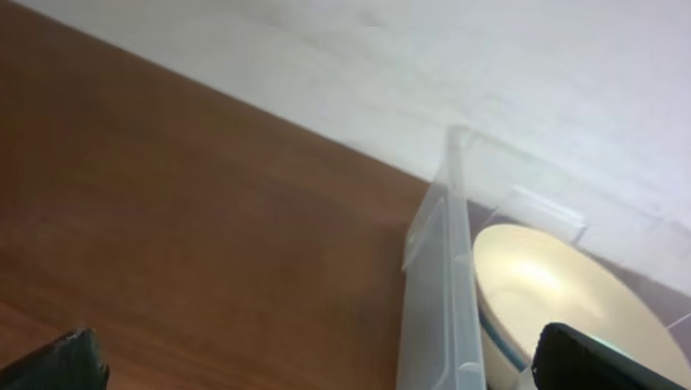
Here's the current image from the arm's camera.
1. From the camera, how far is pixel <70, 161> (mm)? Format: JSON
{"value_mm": 403}
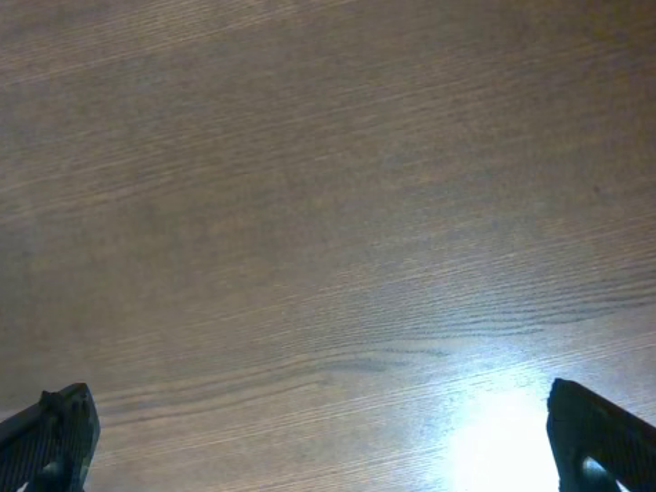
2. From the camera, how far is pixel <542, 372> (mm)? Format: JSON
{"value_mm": 355}
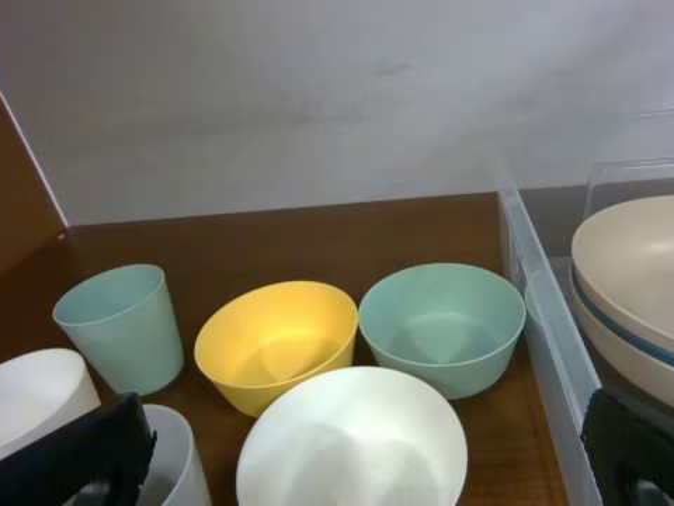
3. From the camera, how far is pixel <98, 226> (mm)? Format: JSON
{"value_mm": 716}
